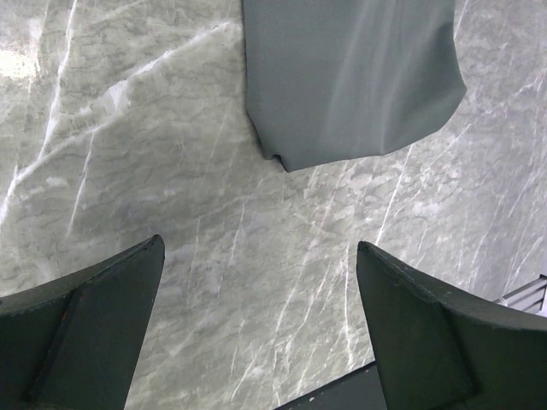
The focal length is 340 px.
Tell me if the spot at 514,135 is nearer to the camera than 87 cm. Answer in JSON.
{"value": true}
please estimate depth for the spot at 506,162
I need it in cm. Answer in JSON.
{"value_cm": 44.5}
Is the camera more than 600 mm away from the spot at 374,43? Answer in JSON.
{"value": false}
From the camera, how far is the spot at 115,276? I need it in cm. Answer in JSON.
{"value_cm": 10.5}
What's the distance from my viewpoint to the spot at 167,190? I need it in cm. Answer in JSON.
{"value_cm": 20.6}
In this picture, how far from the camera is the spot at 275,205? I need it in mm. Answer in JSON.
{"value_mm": 254}
